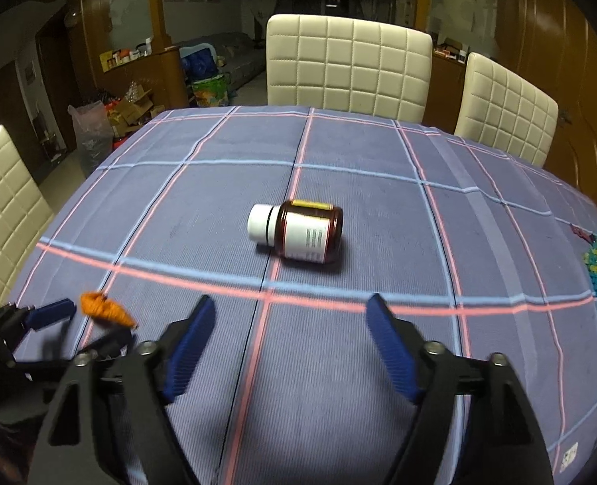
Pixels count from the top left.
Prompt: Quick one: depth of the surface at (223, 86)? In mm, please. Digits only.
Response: 2092

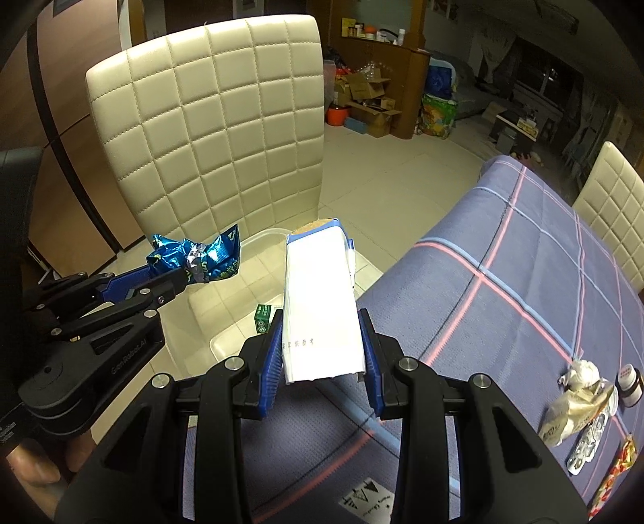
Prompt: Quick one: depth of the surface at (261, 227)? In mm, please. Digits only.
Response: 529

